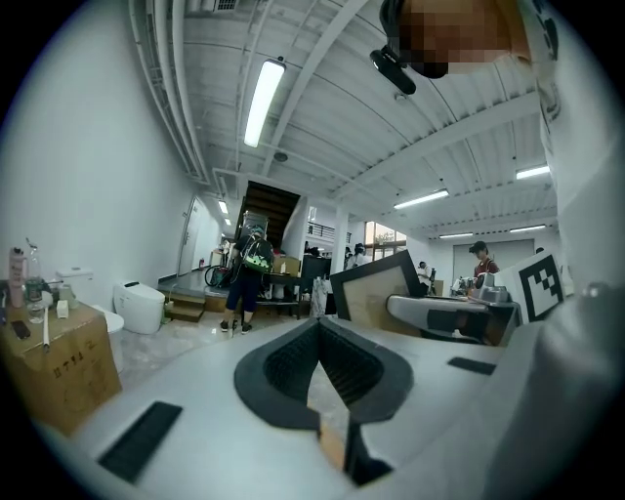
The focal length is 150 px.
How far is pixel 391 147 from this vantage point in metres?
1.767

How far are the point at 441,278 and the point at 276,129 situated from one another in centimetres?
726.8

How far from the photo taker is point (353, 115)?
4.522ft

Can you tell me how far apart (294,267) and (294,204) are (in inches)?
65.58

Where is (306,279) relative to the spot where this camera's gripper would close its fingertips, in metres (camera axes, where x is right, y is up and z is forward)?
(-0.217, -0.653, 3.136)

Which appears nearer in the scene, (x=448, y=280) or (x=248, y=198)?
(x=248, y=198)

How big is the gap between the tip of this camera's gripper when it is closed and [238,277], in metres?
1.951

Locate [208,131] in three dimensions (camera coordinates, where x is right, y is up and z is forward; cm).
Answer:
(-164.5, 180.1, 161.7)

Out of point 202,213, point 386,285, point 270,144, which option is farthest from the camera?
point 202,213

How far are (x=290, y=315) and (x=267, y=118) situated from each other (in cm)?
325.2

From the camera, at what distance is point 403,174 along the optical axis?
7.443ft

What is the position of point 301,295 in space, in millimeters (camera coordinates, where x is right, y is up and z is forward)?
(-245, -811, 2459)

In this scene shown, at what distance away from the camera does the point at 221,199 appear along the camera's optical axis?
370.7 centimetres

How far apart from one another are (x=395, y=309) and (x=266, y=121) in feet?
7.751

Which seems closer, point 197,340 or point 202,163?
point 197,340

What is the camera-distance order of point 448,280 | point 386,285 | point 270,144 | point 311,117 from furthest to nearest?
1. point 448,280
2. point 270,144
3. point 311,117
4. point 386,285

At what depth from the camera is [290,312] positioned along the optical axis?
2733mm

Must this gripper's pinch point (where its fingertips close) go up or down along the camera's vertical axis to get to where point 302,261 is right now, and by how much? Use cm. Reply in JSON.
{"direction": "down", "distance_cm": 22.5}

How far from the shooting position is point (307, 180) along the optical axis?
2982 mm

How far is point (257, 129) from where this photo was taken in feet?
4.461

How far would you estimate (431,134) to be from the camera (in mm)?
1315

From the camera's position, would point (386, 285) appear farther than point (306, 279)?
No

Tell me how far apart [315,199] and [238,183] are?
1809 millimetres

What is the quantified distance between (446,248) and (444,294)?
6.281ft

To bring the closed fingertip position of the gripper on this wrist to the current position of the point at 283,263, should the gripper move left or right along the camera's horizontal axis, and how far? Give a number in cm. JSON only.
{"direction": "left", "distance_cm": 60.4}

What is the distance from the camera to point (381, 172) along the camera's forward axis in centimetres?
212.8

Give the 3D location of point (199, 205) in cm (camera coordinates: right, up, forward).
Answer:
(-326.5, 120.5, 346.4)
